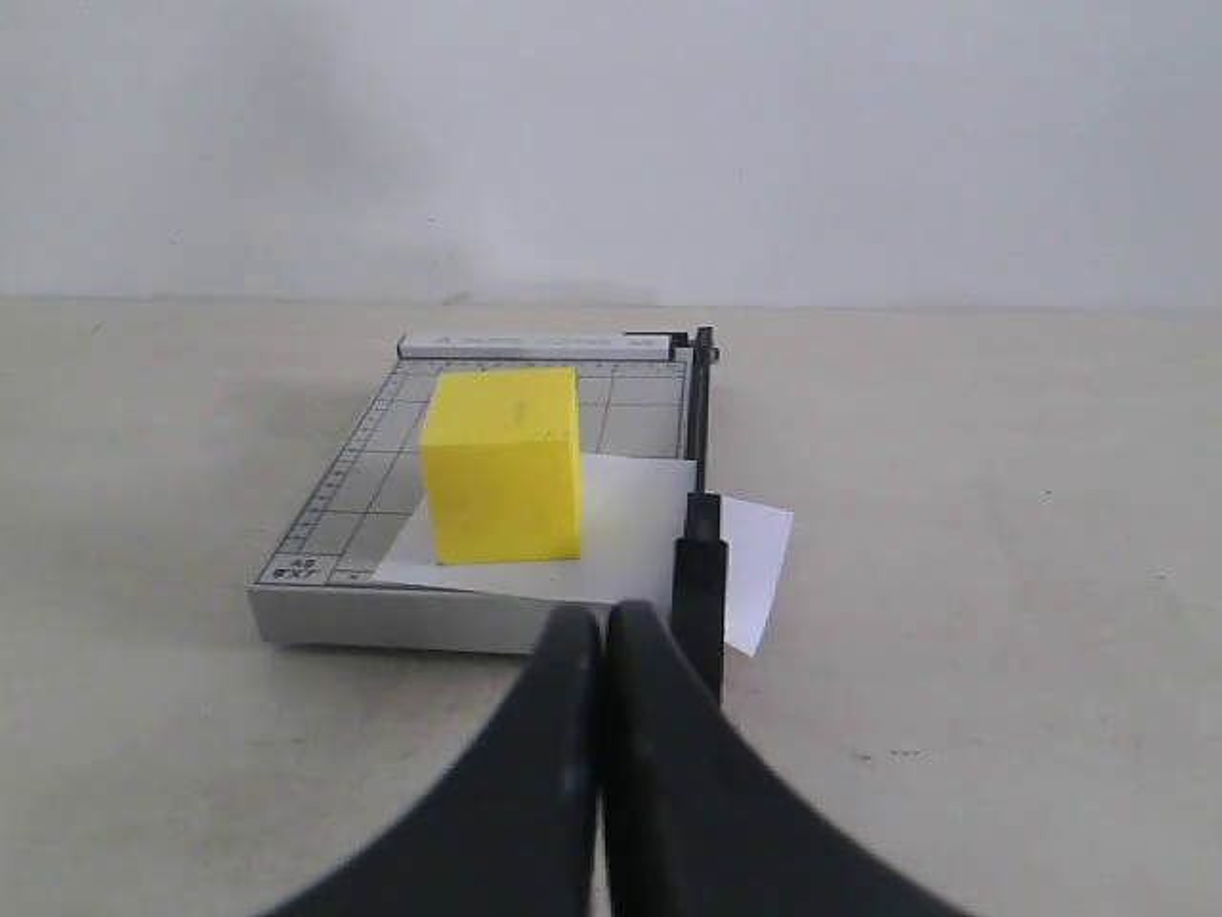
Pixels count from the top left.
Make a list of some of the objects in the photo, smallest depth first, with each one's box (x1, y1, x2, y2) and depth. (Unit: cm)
yellow cube: [420, 369, 582, 564]; 36.5 cm
white paper sheet: [722, 497, 794, 655]; 42.0 cm
white paper sheet: [374, 455, 695, 609]; 42.0 cm
gray paper cutter: [248, 329, 718, 655]; 51.0 cm

